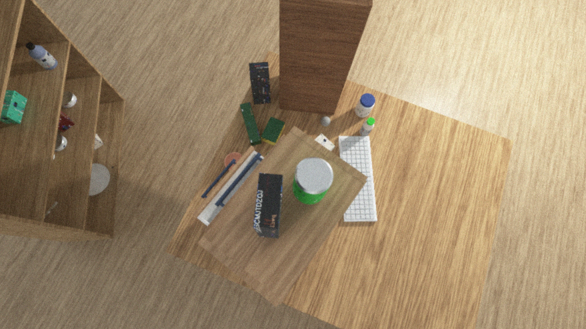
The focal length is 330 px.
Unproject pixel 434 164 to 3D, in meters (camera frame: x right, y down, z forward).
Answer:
(0.593, -0.001, 1.369)

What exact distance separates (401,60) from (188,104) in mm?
1473

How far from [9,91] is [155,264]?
1.051m

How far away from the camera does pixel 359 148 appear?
53.61 inches

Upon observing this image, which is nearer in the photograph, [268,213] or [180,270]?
[268,213]

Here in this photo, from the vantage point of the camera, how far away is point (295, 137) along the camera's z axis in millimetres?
757

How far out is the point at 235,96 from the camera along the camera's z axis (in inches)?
83.82

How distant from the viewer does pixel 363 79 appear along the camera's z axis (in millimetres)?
2205

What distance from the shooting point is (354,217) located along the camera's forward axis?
127.0 centimetres

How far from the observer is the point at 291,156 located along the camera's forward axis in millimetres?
742

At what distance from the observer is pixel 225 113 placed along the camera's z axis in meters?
2.088

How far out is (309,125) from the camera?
1401 mm

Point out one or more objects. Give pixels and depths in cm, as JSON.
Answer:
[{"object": "keyboard", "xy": [361, 161], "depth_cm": 134.2}, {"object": "bottle", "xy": [367, 127], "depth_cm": 131.6}, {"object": "box", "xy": [268, 205], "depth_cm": 52.9}]

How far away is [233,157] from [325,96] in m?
0.442

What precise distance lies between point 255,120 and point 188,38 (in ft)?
4.139

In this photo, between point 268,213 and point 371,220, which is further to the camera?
point 371,220

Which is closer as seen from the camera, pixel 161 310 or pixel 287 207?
pixel 287 207

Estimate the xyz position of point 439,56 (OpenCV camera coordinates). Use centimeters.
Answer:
(102.2, -75.9, 228.7)
